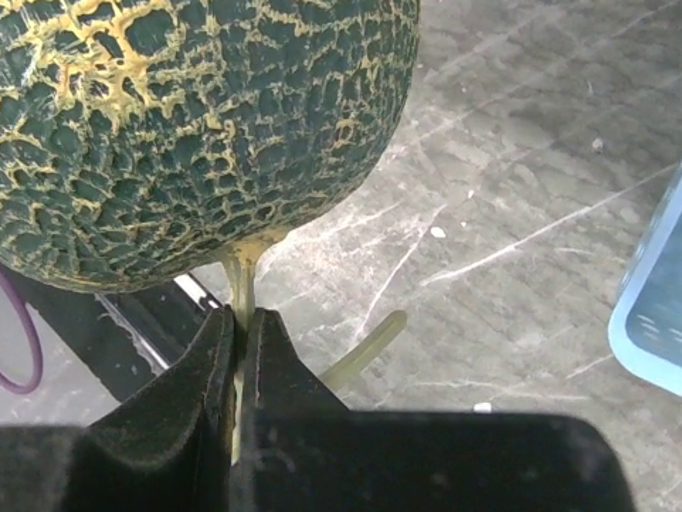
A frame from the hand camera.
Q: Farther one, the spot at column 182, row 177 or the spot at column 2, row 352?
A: The spot at column 2, row 352
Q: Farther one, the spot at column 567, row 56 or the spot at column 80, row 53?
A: The spot at column 567, row 56
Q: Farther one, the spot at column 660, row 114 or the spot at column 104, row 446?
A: The spot at column 660, row 114
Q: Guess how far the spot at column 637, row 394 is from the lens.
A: 34.6cm
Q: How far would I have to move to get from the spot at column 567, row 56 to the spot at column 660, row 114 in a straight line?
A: 5.4cm
